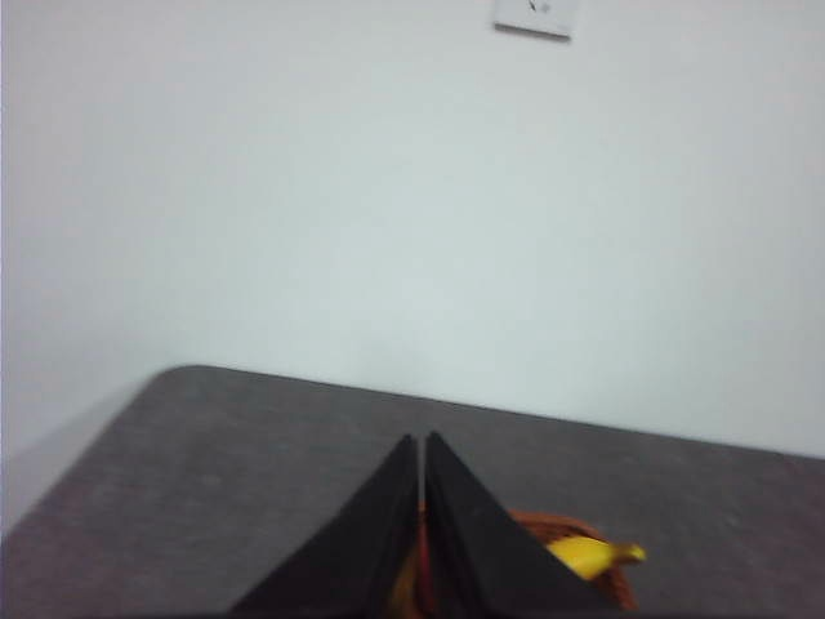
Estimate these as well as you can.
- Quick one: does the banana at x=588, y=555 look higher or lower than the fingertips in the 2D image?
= lower
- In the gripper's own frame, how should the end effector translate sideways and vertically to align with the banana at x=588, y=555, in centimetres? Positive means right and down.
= [+13.3, +28.0]
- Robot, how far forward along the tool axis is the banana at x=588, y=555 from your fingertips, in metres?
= 0.270
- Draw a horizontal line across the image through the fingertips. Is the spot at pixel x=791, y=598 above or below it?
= below
